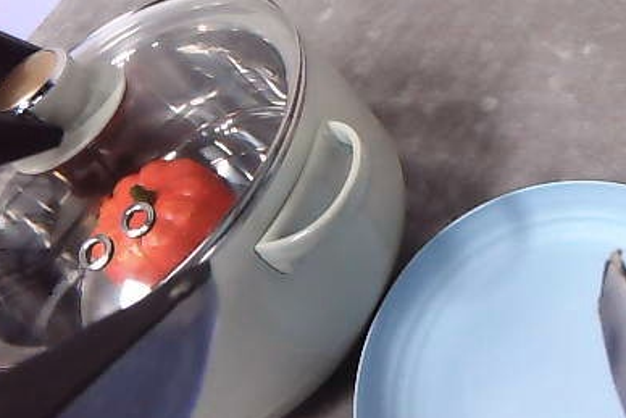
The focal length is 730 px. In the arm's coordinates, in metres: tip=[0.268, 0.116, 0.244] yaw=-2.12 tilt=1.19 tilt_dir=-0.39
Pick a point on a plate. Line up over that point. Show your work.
Plate: at (559, 354)
Spot straight below the gripper: below the picture
Gap right in the picture: about -0.010 m
Gap up in the picture: about 0.101 m
Picture right, in the arm's axes = (cos(yaw), sin(yaw)) = (cos(-2.12), sin(-2.12)) = (-0.522, -0.853)
Picture up, in the arm's axes = (-sin(yaw), cos(yaw)) = (0.853, -0.522)
Move = gap right * picture right + gap up * picture up = -0.010 * (-0.522, -0.853) + 0.101 * (0.853, -0.522) = (0.091, -0.044) m
Target = tip + move = (0.268, 0.116) + (0.091, -0.044) = (0.359, 0.072) m
Distance to move = sqrt(0.091^2 + (-0.044)^2) = 0.101 m
Lined up before the move (within 0.02 m)? 0.101 >= 0.02, so no
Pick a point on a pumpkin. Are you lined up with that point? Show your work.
Pumpkin: at (163, 209)
Spot straight below the gripper: below the picture
Gap right in the picture: about -0.188 m
Gap up in the picture: about 0.170 m
Picture right, in the arm's axes = (cos(yaw), sin(yaw)) = (cos(-2.12), sin(-2.12)) = (-0.522, -0.853)
Picture up, in the arm's axes = (-sin(yaw), cos(yaw)) = (0.853, -0.522)
Move = gap right * picture right + gap up * picture up = -0.188 * (-0.522, -0.853) + 0.170 * (0.853, -0.522) = (0.243, 0.072) m
Target = tip + move = (0.268, 0.116) + (0.243, 0.072) = (0.511, 0.188) m
Distance to move = sqrt(0.243^2 + 0.072^2) = 0.253 m
Lined up (within 0.02 m)? 0.253 >= 0.02, so no
